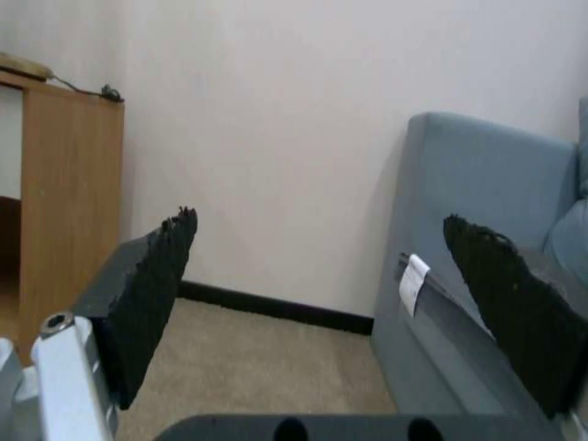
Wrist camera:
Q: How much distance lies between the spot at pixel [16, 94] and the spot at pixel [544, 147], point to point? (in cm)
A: 119.7 centimeters
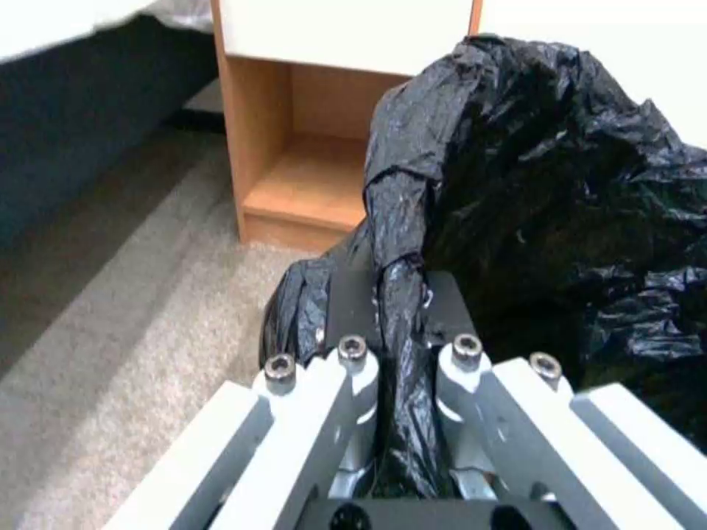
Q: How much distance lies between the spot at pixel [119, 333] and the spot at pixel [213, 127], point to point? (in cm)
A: 63.3 centimeters
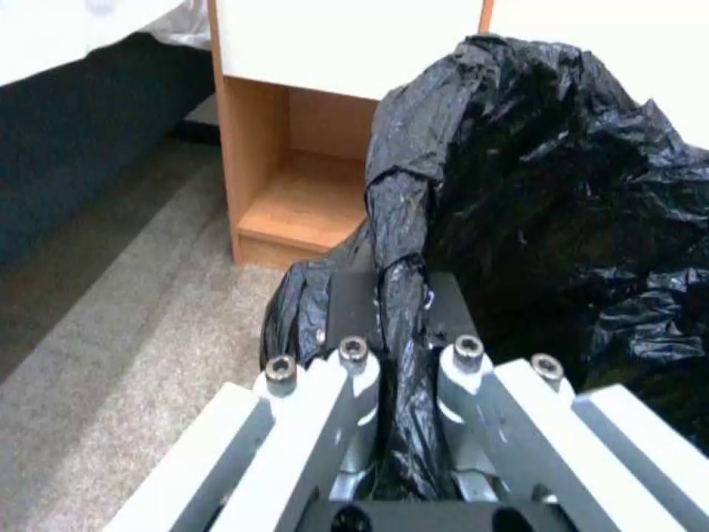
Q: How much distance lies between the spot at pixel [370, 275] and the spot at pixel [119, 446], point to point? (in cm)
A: 50.2 centimeters
